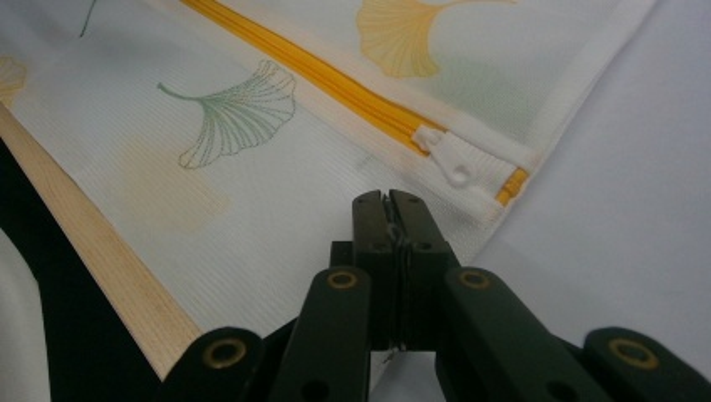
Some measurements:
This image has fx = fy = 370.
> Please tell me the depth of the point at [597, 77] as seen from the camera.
Somewhere near 12.3 cm.
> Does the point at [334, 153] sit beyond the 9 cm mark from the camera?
yep
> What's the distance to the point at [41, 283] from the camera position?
11.9 cm.
